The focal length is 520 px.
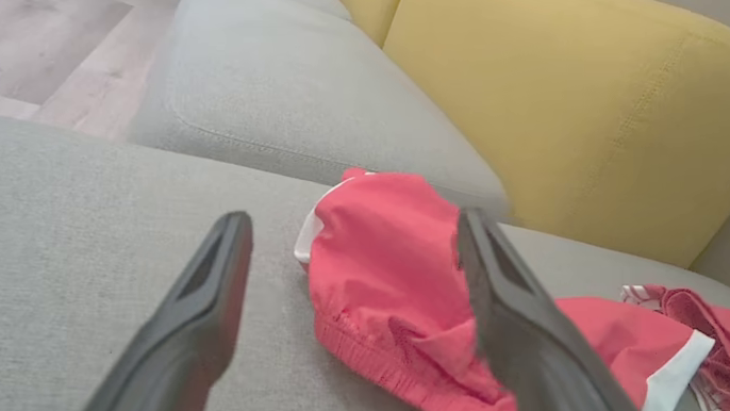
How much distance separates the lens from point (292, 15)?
123.1 centimetres

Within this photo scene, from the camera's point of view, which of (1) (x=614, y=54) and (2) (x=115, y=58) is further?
(2) (x=115, y=58)

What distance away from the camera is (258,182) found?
1.560ft

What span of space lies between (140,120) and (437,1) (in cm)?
96.4

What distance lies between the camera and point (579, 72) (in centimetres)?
80.7

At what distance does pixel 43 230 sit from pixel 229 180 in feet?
0.555

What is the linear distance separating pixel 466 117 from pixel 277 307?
2.781 feet

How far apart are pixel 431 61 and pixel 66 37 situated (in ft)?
3.869

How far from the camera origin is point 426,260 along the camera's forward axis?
297mm

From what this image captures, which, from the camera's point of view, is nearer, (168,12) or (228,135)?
(228,135)

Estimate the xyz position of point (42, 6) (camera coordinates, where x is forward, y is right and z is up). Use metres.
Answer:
(1.772, -1.157, 0.711)

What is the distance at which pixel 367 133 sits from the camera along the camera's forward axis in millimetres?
751

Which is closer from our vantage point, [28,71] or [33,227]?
[33,227]

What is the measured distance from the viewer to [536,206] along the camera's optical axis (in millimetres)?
836

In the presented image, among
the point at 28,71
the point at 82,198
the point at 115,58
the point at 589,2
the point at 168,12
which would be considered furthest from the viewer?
the point at 168,12

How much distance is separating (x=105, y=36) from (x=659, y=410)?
1914 mm

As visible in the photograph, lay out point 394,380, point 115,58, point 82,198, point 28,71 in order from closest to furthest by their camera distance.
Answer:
1. point 394,380
2. point 82,198
3. point 28,71
4. point 115,58

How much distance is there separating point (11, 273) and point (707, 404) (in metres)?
0.483

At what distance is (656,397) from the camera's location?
36.6cm

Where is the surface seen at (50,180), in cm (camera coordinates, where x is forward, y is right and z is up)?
(36.3, -22.6, 1.8)

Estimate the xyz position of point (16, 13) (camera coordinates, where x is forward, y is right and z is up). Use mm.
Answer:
(1644, -1162, 640)

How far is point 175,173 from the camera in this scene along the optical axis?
0.436 meters

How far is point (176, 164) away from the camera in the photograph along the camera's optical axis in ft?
1.487
